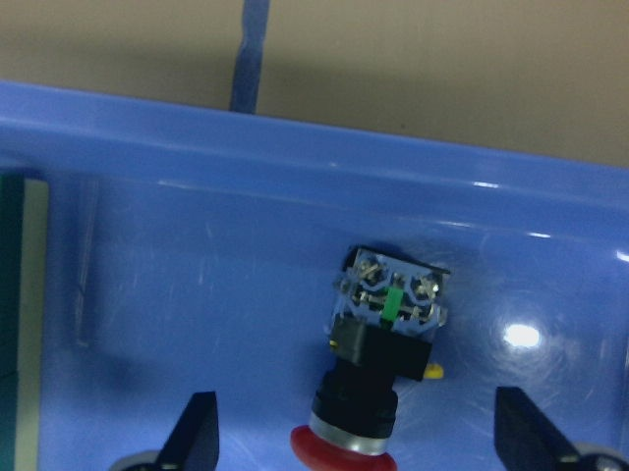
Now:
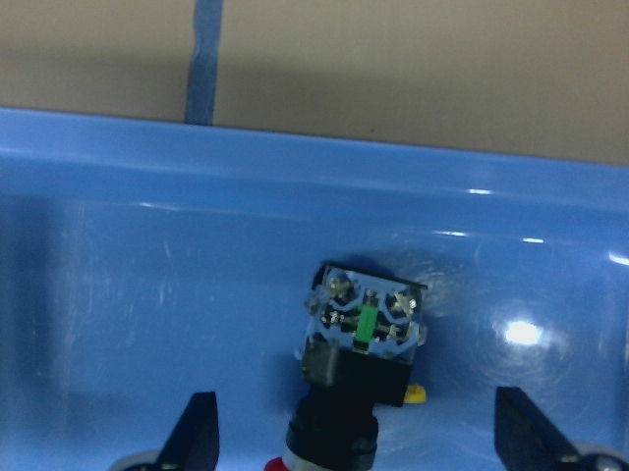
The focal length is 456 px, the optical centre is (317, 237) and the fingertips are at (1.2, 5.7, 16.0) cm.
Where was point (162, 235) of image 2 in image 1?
[204, 215]
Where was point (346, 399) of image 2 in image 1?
[371, 372]
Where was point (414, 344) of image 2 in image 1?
[435, 325]
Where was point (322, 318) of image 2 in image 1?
[353, 296]
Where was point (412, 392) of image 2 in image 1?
[430, 369]
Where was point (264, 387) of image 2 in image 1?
[293, 360]
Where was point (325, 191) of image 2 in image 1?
[360, 180]
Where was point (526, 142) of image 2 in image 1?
[543, 143]
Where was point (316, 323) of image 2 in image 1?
[347, 301]
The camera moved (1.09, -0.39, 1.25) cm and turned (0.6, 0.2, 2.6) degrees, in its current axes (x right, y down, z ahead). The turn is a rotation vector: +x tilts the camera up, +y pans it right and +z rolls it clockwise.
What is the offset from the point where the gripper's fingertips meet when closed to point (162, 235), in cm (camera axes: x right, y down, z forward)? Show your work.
In image 1: (204, 215)
Lens distortion: small
Corrected for the turn = (204, 215) rotated by (-0.6, -0.2, -2.6) degrees = (202, 225)
Disparity in x = 202 − 162 = 40 px
Pixels from centre = 202 − 317 = -115 px
Depth = (focal length × move right − pixels from centre × move ahead) ÷ disparity = (456 × 1.09 − (-115) × 1.25) ÷ 40 = (497.04 − (-143.75)) ÷ 40 = 640.79 ÷ 40 = 16.0 cm
Right of the camera = (x − centre x) × depth ÷ focal length = (162 − 317) × 16.0 ÷ 456 = -5.4 cm
Down from the camera = (y − centre y) × depth ÷ focal length = (235 − 237) × 16.0 ÷ 456 = -0.1 cm
From the fingertips = (right, down, depth) − fingertips = (-5.4, -0.1, 16.0) − (1.2, 5.7, 16.0) = (-6.6, -5.8, 0.0) cm
If I closed now, would that point be between the fingertips? no
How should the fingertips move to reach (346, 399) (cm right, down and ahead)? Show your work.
In image 1: (371, 372)
Lens distortion: small
Corrected for the turn = (371, 372) rotated by (-0.6, -0.2, -2.6) degrees = (376, 375)
Disparity in x = 376 − 346 = 30 px
Pixels from centre = 376 − 317 = 59 px
Depth = (focal length × move right − pixels from centre × move ahead) ÷ disparity = (456 × 1.09 − 59 × 1.25) ÷ 30 = (497.04 − 73.75) ÷ 30 = 423.29 ÷ 30 = 14.1 cm
Right of the camera = (x − centre x) × depth ÷ focal length = (346 − 317) × 14.1 ÷ 456 = 0.9 cm
Down from the camera = (y − centre y) × depth ÷ focal length = (399 − 237) × 14.1 ÷ 456 = 5.0 cm
From the fingertips = (right, down, depth) − fingertips = (0.9, 5.0, 14.1) − (1.2, 5.7, 16.0) = (-0.3, -0.7, -1.9) cm
If I closed now, would that point be between the fingertips? yes
